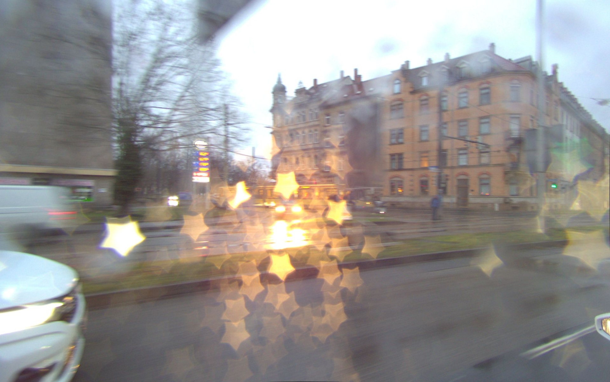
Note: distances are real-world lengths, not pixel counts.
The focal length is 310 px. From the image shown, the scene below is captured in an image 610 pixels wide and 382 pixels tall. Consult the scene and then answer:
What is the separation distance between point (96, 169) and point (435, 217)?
35297 millimetres

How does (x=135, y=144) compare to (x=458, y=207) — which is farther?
(x=458, y=207)

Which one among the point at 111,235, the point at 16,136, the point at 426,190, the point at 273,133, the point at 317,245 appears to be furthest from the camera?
the point at 273,133

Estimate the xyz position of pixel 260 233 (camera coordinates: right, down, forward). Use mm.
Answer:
(-1859, 1514, 12428)

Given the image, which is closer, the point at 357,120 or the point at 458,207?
the point at 357,120

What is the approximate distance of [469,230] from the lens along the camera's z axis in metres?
10.2

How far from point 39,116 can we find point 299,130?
3496 centimetres

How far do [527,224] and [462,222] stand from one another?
18.3 feet

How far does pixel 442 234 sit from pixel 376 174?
385cm

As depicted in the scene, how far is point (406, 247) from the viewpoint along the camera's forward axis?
7.26 metres

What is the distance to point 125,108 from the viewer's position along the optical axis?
20.1 meters

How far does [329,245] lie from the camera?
706 cm

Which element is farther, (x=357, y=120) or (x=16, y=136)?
(x=16, y=136)

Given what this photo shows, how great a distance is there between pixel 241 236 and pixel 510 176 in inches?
1417

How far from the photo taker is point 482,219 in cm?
3679

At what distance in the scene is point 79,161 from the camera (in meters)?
34.2

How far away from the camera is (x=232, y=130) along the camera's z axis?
67.4 feet

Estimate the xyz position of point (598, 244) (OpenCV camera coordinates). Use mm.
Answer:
(8693, 1467, 9350)

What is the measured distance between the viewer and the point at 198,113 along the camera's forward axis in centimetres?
563

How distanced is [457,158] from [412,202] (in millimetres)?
7702

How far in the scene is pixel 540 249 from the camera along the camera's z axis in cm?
845

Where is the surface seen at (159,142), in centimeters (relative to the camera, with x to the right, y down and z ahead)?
(-1052, -349, 2234)

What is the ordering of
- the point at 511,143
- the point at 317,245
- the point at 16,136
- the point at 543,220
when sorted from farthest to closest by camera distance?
the point at 511,143 > the point at 16,136 > the point at 543,220 > the point at 317,245
